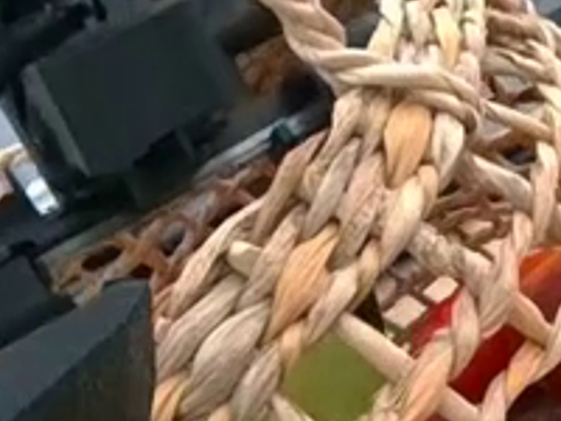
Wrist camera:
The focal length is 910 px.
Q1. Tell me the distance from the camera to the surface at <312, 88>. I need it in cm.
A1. 30.6 cm

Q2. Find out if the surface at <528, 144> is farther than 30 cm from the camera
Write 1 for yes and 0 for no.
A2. 0

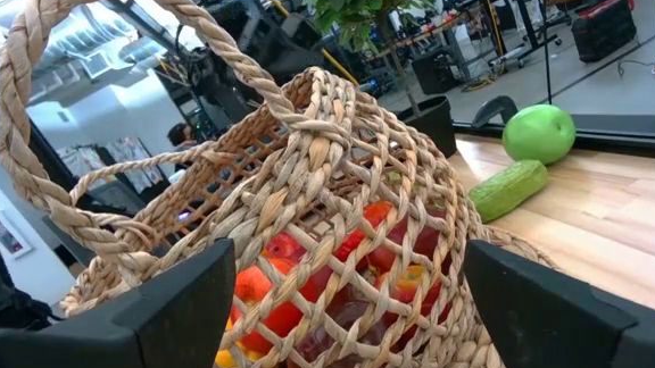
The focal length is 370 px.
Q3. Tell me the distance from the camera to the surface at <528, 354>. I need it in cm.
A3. 8.1 cm

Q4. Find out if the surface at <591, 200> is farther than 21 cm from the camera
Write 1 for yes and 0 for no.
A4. 1

